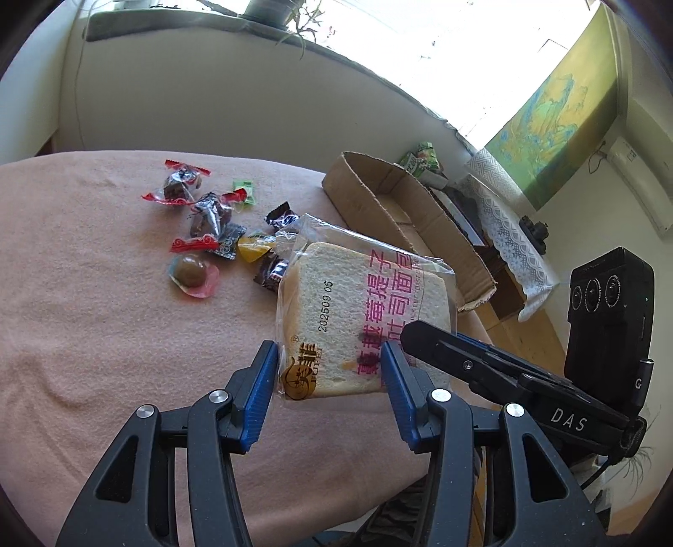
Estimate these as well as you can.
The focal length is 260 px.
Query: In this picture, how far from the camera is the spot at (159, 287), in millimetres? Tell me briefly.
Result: The spot at (159, 287) sits 170 millimetres from the camera.
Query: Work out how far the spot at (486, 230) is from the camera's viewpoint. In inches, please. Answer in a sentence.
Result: The camera is separated from the spot at (486, 230) by 42.7 inches.
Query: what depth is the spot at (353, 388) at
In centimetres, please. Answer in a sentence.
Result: The camera sees the spot at (353, 388) at a depth of 10.7 centimetres.
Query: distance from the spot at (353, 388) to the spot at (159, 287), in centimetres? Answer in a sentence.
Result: A straight line from the spot at (353, 388) to the spot at (159, 287) would be 16.3 centimetres long.
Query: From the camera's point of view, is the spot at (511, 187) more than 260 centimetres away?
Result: No
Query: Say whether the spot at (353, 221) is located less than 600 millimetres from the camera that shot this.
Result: Yes
